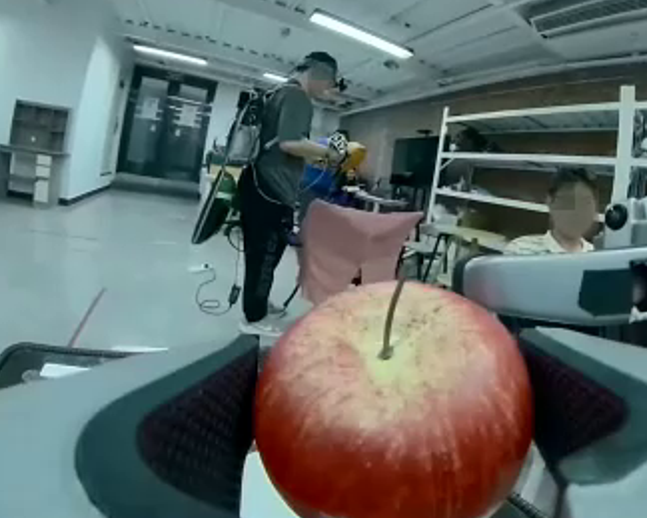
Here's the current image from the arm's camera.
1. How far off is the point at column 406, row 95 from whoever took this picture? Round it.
about 4.5 meters
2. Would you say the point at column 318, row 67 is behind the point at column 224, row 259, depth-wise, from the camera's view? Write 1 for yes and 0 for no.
0
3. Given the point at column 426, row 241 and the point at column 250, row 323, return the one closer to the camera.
the point at column 250, row 323
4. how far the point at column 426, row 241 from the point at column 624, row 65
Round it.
about 2.9 meters
